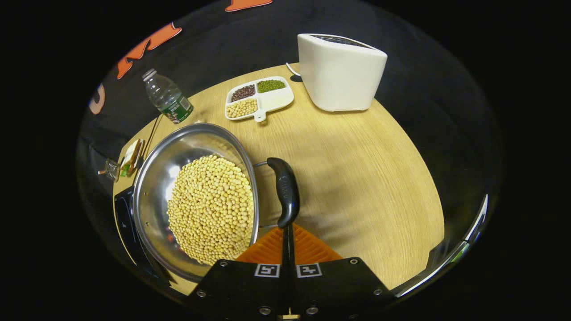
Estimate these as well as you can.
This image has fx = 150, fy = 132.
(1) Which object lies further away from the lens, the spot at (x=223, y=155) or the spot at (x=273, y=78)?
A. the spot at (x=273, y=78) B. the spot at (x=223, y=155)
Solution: A
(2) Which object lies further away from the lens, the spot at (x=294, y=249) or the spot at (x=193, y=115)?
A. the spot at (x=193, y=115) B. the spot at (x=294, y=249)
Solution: A
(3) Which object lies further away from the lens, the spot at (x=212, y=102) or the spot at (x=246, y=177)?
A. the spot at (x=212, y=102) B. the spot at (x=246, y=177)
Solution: A
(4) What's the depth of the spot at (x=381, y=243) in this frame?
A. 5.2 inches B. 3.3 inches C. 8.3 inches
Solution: A
